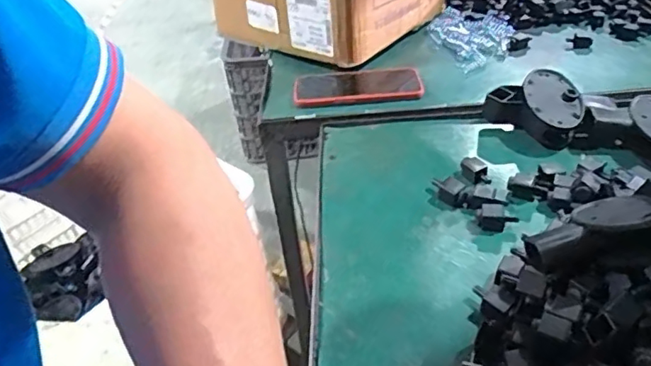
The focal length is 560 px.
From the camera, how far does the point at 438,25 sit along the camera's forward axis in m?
0.836

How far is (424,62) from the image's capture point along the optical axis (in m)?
0.790

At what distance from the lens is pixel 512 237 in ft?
1.582

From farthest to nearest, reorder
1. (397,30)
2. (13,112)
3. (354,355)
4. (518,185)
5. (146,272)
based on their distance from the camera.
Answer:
1. (397,30)
2. (518,185)
3. (354,355)
4. (146,272)
5. (13,112)

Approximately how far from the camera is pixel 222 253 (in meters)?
0.266

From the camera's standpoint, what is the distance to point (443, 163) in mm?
577

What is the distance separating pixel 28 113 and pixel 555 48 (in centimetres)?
70.4

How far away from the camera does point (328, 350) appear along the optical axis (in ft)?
1.367

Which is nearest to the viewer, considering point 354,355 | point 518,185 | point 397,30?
point 354,355

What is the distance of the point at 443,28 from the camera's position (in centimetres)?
82.1

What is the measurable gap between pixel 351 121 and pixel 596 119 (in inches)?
10.65

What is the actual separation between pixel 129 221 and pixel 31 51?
81 millimetres

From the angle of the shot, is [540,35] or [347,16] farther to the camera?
[540,35]

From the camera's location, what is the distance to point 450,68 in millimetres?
766

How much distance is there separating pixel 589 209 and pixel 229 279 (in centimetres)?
31.7

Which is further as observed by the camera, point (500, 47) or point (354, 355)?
point (500, 47)

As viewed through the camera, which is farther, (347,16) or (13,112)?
(347,16)

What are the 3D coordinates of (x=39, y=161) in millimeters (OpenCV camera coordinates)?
(-117, -10, 246)

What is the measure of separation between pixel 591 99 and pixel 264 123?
37.7cm

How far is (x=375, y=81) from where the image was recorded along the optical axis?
73.9 cm

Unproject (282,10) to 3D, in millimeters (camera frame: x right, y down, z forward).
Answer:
(-58, -239, 760)

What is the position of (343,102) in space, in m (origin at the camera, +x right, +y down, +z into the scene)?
(0.023, -0.101, 0.686)

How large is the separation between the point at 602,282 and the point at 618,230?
0.041 metres
